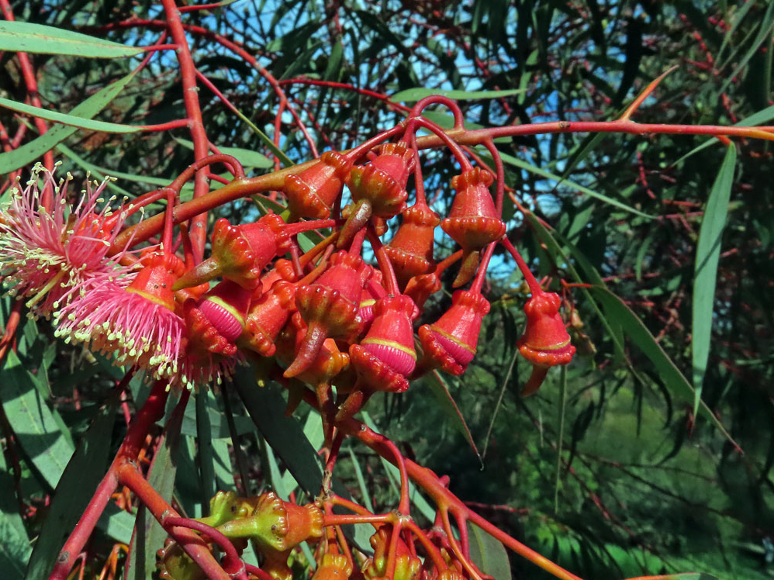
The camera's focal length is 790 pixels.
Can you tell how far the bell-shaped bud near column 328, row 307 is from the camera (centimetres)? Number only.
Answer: 16
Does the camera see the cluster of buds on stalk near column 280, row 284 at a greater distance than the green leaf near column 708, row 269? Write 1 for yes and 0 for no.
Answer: 0
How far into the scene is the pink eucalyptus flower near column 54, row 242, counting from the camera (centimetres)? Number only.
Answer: 18
